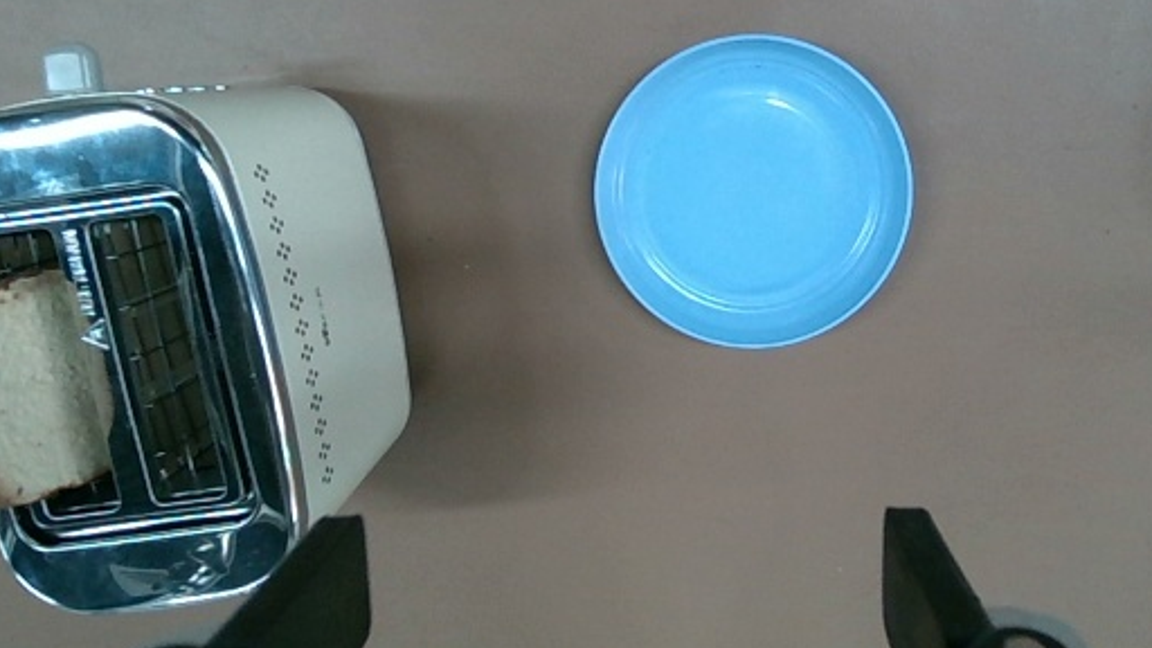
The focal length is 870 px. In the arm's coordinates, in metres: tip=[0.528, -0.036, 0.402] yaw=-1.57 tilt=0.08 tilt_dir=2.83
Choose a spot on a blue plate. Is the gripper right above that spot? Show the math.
Blue plate: pixel (752, 178)
Going straight down, the gripper lands at: (686, 194)
Offset right in the image ≈ 0.043 m
Offset up in the image ≈ 0.010 m
Image right, in the arm's axes = (cos(yaw), sin(yaw)) = (cos(-1.57), sin(-1.57)) = (0.001, -1.000)
Image up, in the arm's axes = (-sin(yaw), cos(yaw)) = (1.000, 0.001)
Move = offset right × image right + offset up × image up = 0.043 × (0.001, -1.000) + 0.010 × (1.000, 0.001) = (0.010, -0.043) m
Goal = tip + move = (0.528, -0.036) + (0.010, -0.043) = (0.538, -0.079) m
Length of the move = √(0.010² + (-0.043)²) = 0.044 m
Lined up (within 0.02 m)? 0.044 ≥ 0.02, so no
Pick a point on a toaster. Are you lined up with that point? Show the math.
Toaster: pixel (208, 214)
Going straight down, the gripper lands at: (686, 194)
Offset right in the image ≈ -0.211 m
Offset up in the image ≈ 0.022 m (measured parallel to the ground, though from here the point appears below the landing spot)
Image right, in the arm's axes = (cos(yaw), sin(yaw)) = (cos(-1.57), sin(-1.57)) = (0.001, -1.000)
Image up, in the arm's axes = (-sin(yaw), cos(yaw)) = (1.000, 0.001)
Move = offset right × image right + offset up × image up = -0.211 × (0.001, -1.000) + 0.022 × (1.000, 0.001) = (0.022, 0.211) m
Goal = tip + move = (0.528, -0.036) + (0.022, 0.211) = (0.550, 0.175) m
Length of the move = √(0.022² + 0.211²) = 0.212 m
Lined up (within 0.02 m)? 0.212 ≥ 0.02, so no
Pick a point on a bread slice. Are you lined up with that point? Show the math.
Bread slice: pixel (37, 403)
Going straight down, the gripper lands at: (686, 194)
Offset right in the image ≈ -0.290 m
Offset up in the image ≈ -0.060 m
Image right, in the arm's axes = (cos(yaw), sin(yaw)) = (cos(-1.57), sin(-1.57)) = (0.001, -1.000)
Image up, in the arm's axes = (-sin(yaw), cos(yaw)) = (1.000, 0.001)
Move = offset right × image right + offset up × image up = -0.290 × (0.001, -1.000) + (-0.060) × (1.000, 0.001) = (-0.060, 0.290) m
Goal = tip + move = (0.528, -0.036) + (-0.060, 0.290) = (0.468, 0.254) m
Length of the move = √((-0.060)² + 0.290²) = 0.296 m
Lined up (within 0.02 m)? 0.296 ≥ 0.02, so no
